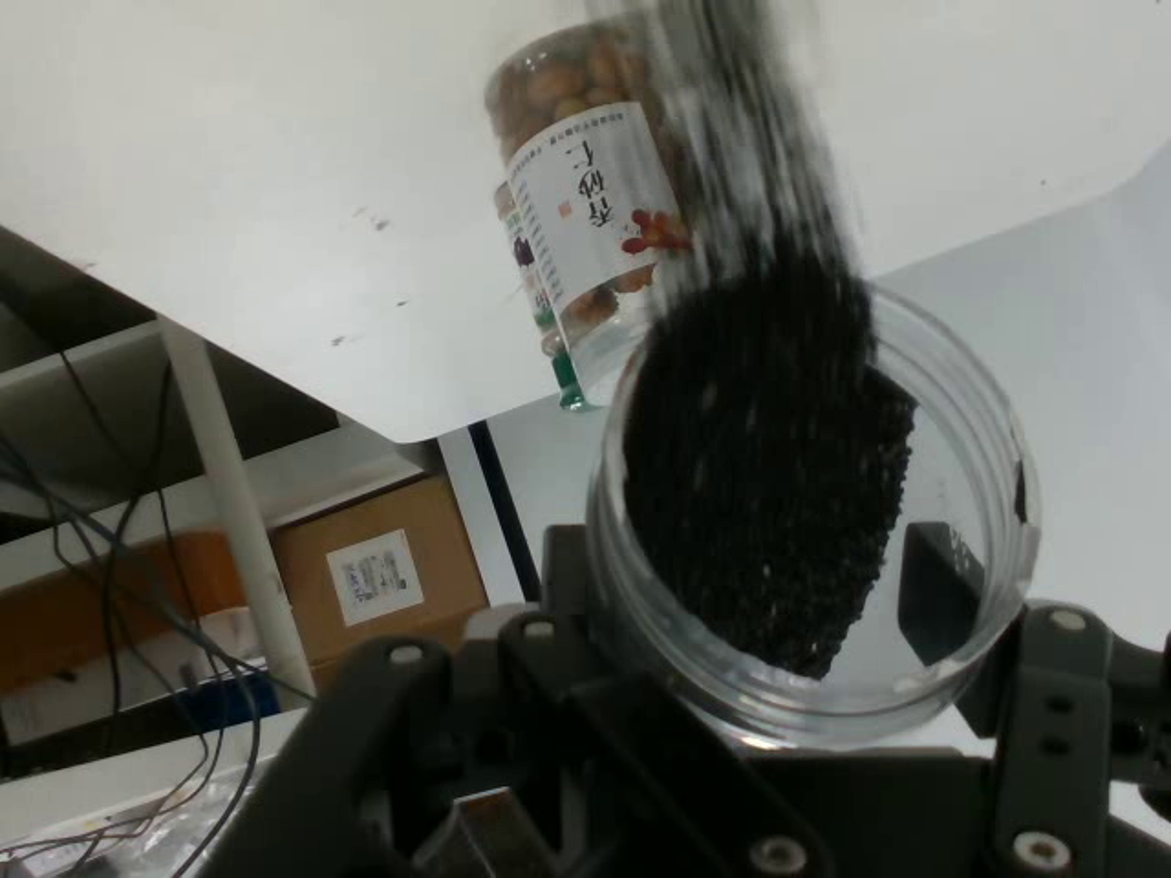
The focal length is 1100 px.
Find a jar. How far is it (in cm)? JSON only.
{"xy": [575, 108], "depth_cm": 37.8}
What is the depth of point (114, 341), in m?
1.27
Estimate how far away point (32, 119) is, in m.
0.33
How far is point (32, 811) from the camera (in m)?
0.78
